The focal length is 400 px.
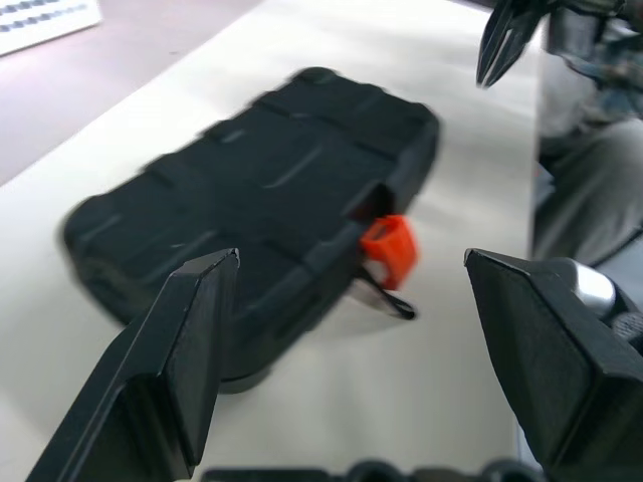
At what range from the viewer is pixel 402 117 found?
0.262 m

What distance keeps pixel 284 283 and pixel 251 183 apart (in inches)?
2.67

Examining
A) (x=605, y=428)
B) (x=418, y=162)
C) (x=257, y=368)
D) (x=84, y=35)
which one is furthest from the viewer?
(x=84, y=35)

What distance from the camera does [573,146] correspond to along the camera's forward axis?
0.695m

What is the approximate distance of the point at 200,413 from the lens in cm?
6.9

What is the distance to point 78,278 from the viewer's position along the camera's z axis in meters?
0.195

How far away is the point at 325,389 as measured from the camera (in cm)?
19.4

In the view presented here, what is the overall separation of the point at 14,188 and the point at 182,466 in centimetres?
26.7

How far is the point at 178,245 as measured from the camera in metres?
0.186

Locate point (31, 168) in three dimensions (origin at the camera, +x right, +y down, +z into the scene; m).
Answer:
(-0.199, -0.052, 0.266)

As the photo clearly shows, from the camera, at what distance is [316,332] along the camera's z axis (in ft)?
0.701

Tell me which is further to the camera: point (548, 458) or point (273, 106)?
point (273, 106)

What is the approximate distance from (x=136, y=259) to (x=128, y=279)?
1.0cm

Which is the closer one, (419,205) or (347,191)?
(347,191)

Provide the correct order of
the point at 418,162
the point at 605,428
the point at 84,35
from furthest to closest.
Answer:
1. the point at 84,35
2. the point at 418,162
3. the point at 605,428

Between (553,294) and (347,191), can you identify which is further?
(347,191)

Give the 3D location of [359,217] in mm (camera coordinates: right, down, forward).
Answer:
(19, -14, 210)

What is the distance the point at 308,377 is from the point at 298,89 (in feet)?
0.640

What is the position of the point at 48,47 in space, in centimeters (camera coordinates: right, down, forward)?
(-26.7, -19.2, 37.8)

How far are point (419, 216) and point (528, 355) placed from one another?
0.211 meters

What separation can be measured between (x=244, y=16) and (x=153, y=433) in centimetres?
50.3

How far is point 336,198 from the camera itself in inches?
8.28

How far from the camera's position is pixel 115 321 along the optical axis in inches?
7.73
